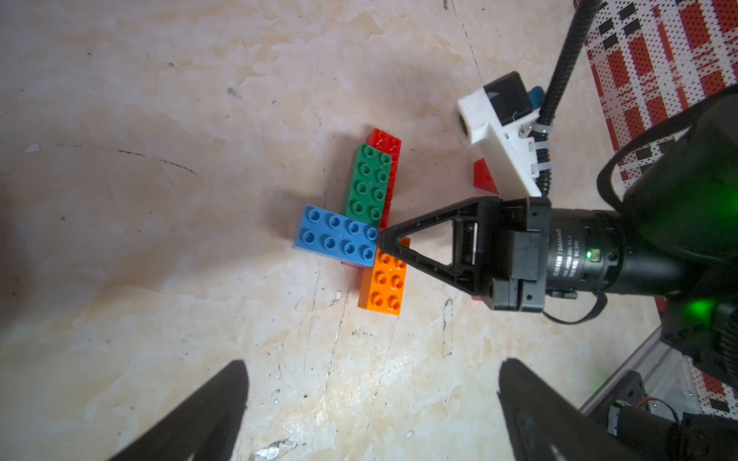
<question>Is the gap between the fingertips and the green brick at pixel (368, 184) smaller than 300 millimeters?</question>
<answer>Yep.</answer>
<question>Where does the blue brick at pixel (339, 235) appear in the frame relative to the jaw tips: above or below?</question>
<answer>Above.</answer>
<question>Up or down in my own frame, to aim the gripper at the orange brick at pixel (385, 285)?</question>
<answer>Down.</answer>
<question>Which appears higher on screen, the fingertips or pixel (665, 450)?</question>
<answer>The fingertips.</answer>
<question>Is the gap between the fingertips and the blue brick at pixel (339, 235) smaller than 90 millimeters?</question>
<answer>Nope.</answer>
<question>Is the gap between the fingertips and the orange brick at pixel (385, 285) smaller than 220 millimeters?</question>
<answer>Yep.</answer>
